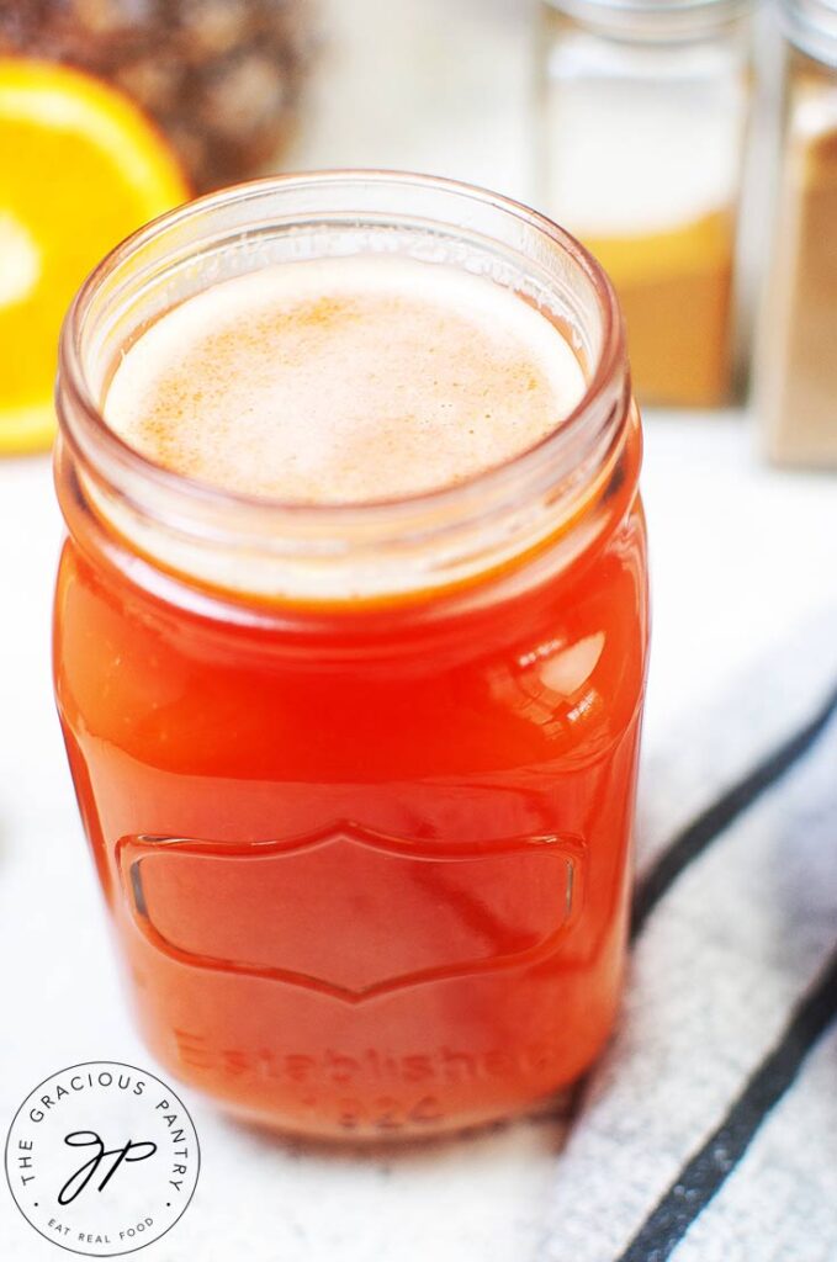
If you measured straight from the foam layer on juice at [344, 381] to the jar rim at [365, 513] with a ruler, what would you get in metres? A rough figure will do. Answer in a sentence. The straight-line distance between the foam layer on juice at [344, 381] and the jar rim at [365, 513] is 0.05 meters.
how long is the jar rim at [365, 513] actually, not in the image
I need it in metres. A rough figure will do. Answer in a sentence. The actual length of the jar rim at [365, 513] is close to 0.07 meters.
Width across the glass mason jar at [358, 703], please. I need it in metres. A rough figure will do. Answer in a sentence. A gripper closing on the glass mason jar at [358, 703] needs an opening of about 0.07 meters.
How far does the foam layer on juice at [344, 381] extend at its longest in metres? A rough figure will do. Answer in a sentence. Physically, the foam layer on juice at [344, 381] is about 0.06 meters in length.
What is the longest measurement of the glass mason jar at [358, 703] in metres? A rough figure will do. Answer in a sentence. The true length of the glass mason jar at [358, 703], not its pixel size, is 0.13 meters.
What depth would a depth sensor at the camera report for the foam layer on juice at [344, 381] in metres? A rough figure will do. Answer in a sentence. Looking through the camera, the foam layer on juice at [344, 381] is about 0.34 meters away.
